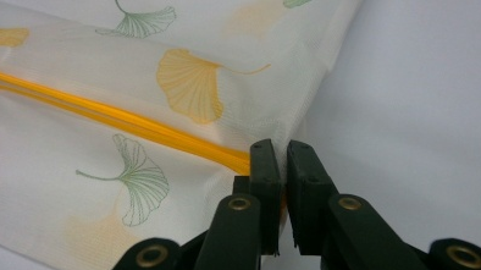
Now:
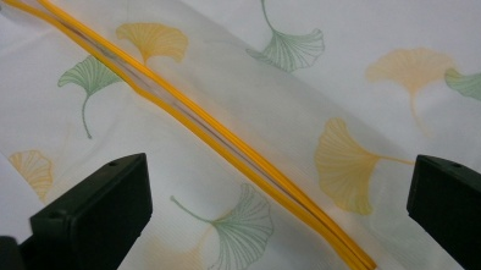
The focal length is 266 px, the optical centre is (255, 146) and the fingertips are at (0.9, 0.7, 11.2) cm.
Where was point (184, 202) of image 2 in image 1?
[89, 170]
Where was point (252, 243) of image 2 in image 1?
[157, 183]
